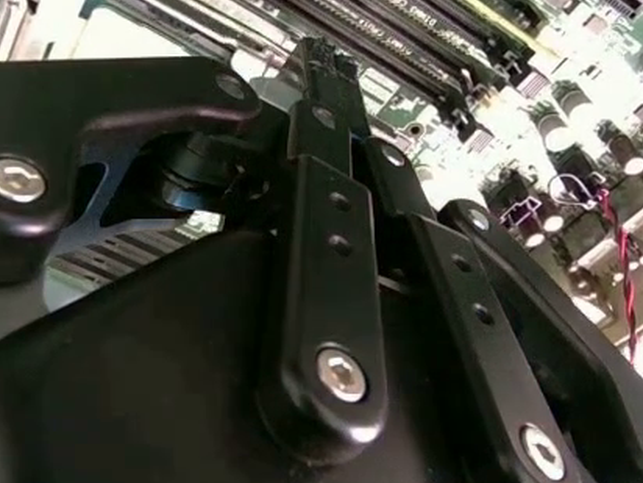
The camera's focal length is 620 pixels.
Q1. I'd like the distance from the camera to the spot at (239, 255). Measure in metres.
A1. 0.088

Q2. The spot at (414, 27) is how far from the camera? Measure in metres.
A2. 0.168

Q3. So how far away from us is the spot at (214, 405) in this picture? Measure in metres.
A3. 0.067

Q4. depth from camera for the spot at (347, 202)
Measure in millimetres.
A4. 102

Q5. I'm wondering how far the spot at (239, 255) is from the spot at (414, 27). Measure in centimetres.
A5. 10.7

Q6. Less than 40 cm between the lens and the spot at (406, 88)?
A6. yes

